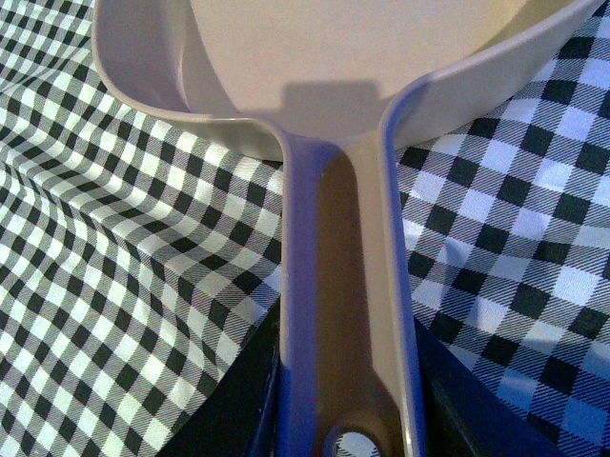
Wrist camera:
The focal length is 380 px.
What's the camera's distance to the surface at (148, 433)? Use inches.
7.1
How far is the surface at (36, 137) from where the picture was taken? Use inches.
10.2
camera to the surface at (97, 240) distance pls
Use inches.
8.4
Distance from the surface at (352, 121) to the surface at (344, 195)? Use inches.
2.9
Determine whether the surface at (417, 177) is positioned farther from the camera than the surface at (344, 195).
Yes
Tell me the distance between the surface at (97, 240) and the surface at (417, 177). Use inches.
6.9
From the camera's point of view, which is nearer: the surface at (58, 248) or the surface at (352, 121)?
surface at (352, 121)
